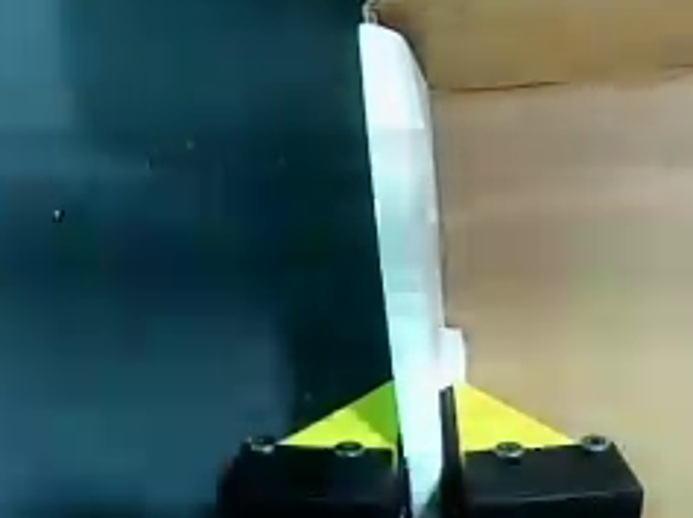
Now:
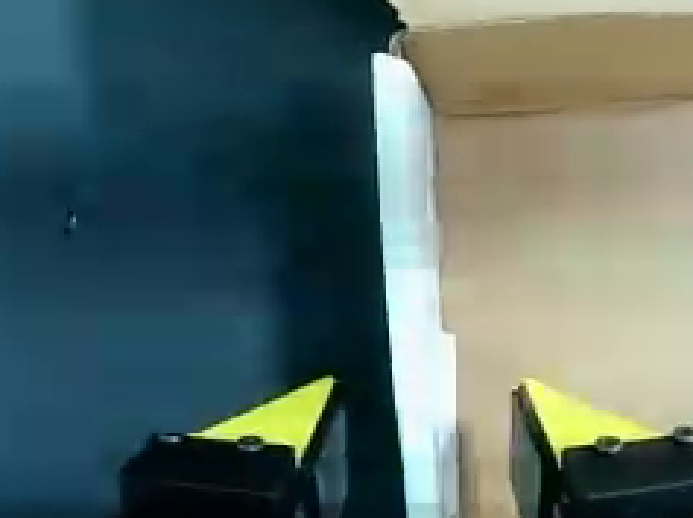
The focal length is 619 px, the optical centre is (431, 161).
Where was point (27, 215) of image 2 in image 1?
[34, 214]
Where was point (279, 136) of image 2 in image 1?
[270, 126]
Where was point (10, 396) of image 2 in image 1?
[21, 393]
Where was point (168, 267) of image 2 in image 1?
[164, 263]
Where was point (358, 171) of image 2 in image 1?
[350, 160]
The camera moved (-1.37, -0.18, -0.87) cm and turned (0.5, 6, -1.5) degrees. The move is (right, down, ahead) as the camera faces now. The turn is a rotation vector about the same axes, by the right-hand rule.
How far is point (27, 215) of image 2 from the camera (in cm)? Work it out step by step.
In image 1: (34, 214)
Lens distortion: too large to triangulate
Depth ~ 13.5 cm
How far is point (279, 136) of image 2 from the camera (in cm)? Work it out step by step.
In image 1: (270, 126)
Lens distortion: small
Without the rotation = (270, 126) rotated by (-0.5, -6, 1.5) degrees = (200, 125)
Parallax in x = 200 - 279 = -79 px
Pixels from centre = 200 - 431 = -231 px
Depth = (focal length * move right - pixels from centre * move ahead) / parallax = (619 * (-1.37) - (-231) * (-0.87)) / (-79) = (-848.03 - 200.97) / (-79) = -1049 / (-79) = 13.3 cm
